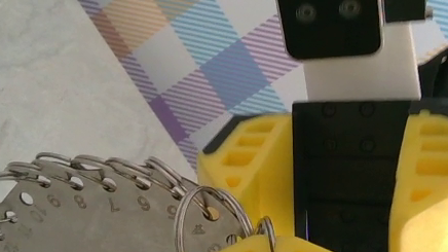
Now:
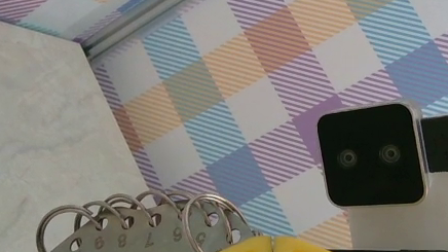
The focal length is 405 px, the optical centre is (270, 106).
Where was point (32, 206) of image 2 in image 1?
[15, 128]
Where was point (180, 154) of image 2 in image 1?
[171, 56]
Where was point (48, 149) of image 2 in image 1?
[22, 66]
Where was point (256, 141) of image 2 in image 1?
[249, 35]
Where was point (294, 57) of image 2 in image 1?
out of view
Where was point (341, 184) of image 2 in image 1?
moved
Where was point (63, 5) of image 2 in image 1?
out of view
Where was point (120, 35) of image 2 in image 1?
out of view
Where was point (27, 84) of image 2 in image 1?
out of view
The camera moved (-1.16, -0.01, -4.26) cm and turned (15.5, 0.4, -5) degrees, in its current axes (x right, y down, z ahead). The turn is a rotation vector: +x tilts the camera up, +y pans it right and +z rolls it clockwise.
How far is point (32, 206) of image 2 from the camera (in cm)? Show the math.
Match in image 1: (15, 128)
Lens distortion: small
With the camera's turn undone = (15, 128) rotated by (-15.5, -0.4, 5) degrees = (-7, 218)
Shift in x = -7 - 32 = -39 px
Pixels from centre = -7 - 270 = -277 px
Depth = (focal length * move right - pixels from centre * move ahead) / shift = (405 * (-1.16) - (-277) * (-4.26)) / (-39) = (-469.8 - 1180.02) / (-39) = -1649.82 / (-39) = 42.3 cm
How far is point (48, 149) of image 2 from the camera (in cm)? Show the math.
Match in image 1: (22, 66)
Lens distortion: small
With the camera's turn undone = (22, 66) rotated by (-15.5, -0.4, 5) degrees = (17, 154)
Shift in x = 17 - 48 = -31 px
Pixels from centre = 17 - 270 = -253 px
Depth = (focal length * move right - pixels from centre * move ahead) / shift = (405 * (-1.16) - (-253) * (-4.26)) / (-31) = (-469.8 - 1077.78) / (-31) = -1547.58 / (-31) = 49.9 cm
